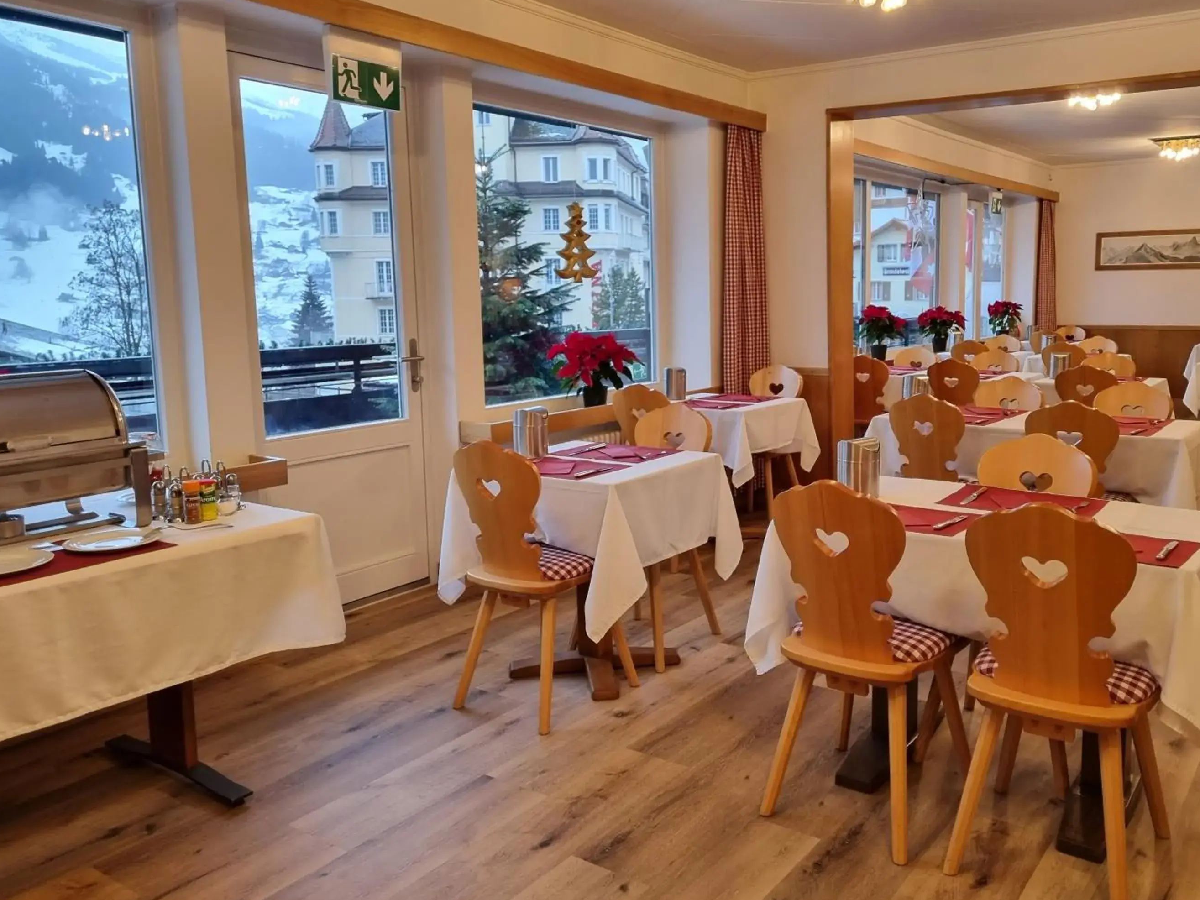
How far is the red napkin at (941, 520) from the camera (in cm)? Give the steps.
Edge pixels: (892, 506), (981, 516)
Real size ≈ 23.1 cm
Size in pixels = √((981 − 892)² + (516 − 506)²) = 90 px
Focal length ≈ 1020 px
Depth = focal length × real size ÷ size in pixels = 1020 × 23.1 ÷ 90 = 261.8 cm
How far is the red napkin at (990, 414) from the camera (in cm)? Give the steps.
Edge pixels: (961, 407), (1026, 412)
Real size ≈ 29.8 cm
Size in pixels = √((1026 − 961)² + (412 − 407)²) = 65 px
Depth = focal length × real size ÷ size in pixels = 1020 × 29.8 ÷ 65 = 467.6 cm
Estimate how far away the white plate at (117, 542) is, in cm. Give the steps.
Edge pixels: (62, 547), (161, 534)
Real size ≈ 23.8 cm
Size in pixels = √((161 − 62)² + (547 − 534)²) = 100 px
Depth = focal length × real size ÷ size in pixels = 1020 × 23.8 ÷ 100 = 242.8 cm
